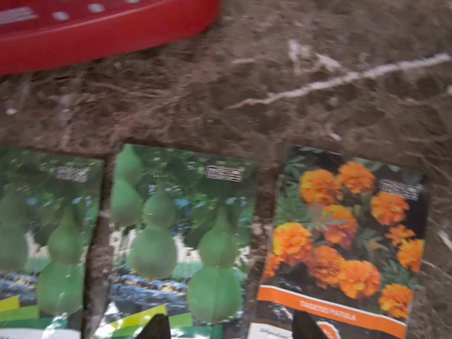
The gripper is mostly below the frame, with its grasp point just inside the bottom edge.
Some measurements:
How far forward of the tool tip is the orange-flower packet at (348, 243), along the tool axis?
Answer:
3.0 in
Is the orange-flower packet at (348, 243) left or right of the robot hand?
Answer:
Right
